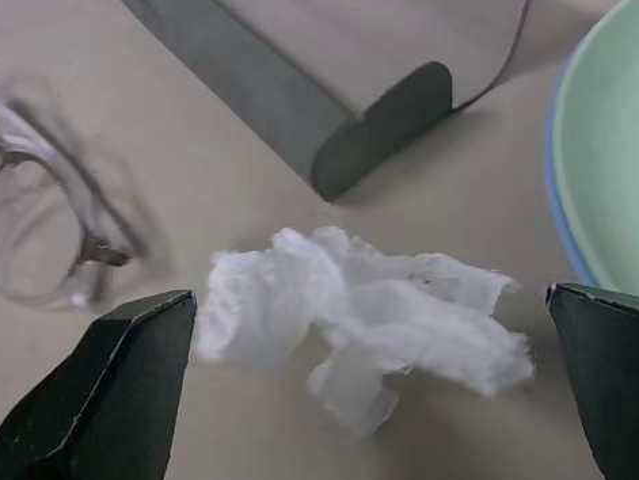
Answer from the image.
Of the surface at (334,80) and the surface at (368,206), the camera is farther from the surface at (334,80).
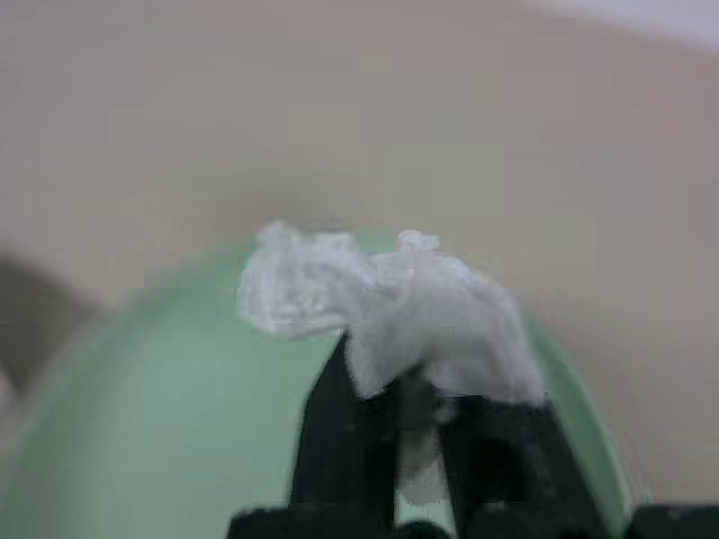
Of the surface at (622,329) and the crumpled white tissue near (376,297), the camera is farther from the surface at (622,329).
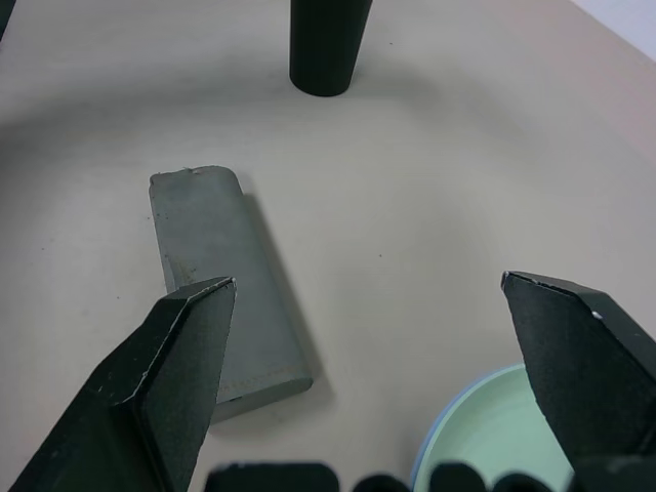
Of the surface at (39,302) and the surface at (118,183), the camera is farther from the surface at (118,183).
